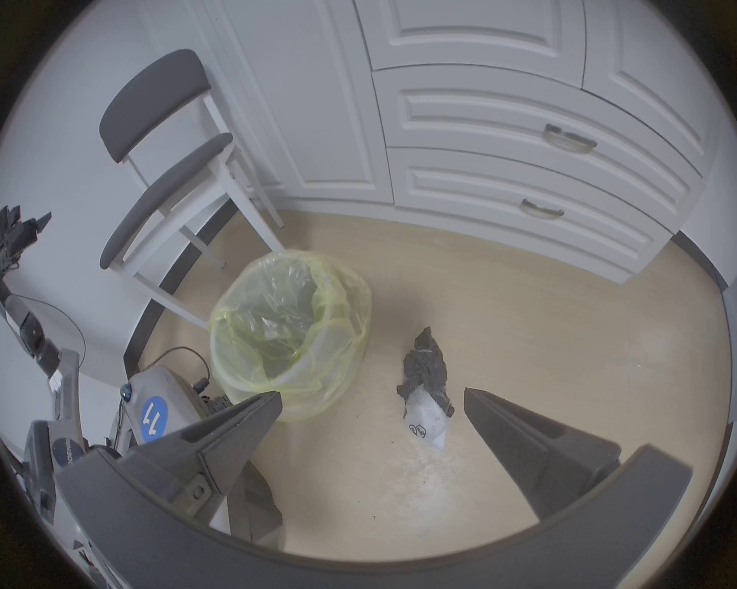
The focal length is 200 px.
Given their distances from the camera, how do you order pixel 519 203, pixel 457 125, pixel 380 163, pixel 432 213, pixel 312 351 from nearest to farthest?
pixel 312 351
pixel 457 125
pixel 519 203
pixel 380 163
pixel 432 213

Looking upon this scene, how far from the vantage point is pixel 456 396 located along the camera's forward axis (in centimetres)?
37.0

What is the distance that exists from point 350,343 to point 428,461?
308mm

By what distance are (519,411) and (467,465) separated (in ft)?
1.335

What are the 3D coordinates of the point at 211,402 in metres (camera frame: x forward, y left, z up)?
(0.338, 0.352, -0.243)

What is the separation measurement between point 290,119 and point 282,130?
2.30 inches

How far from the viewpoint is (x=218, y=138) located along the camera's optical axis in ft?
0.880

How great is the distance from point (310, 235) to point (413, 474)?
783 millimetres

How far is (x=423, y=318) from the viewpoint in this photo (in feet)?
1.550

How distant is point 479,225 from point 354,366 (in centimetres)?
50.8

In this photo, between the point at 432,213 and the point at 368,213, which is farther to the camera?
the point at 368,213

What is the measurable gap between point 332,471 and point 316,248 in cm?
64.6

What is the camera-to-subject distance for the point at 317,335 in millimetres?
240

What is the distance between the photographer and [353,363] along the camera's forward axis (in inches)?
11.31

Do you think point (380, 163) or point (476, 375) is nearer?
point (476, 375)

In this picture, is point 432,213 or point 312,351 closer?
point 312,351

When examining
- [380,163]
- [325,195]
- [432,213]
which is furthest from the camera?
[325,195]

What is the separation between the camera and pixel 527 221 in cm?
41.0

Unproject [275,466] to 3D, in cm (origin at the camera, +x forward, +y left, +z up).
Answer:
(35.8, 22.6, -41.5)

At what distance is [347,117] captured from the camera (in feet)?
1.254

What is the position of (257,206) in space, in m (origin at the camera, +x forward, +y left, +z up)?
(0.910, 0.585, 0.466)

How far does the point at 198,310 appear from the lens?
675mm

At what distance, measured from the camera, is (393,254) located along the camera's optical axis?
589mm
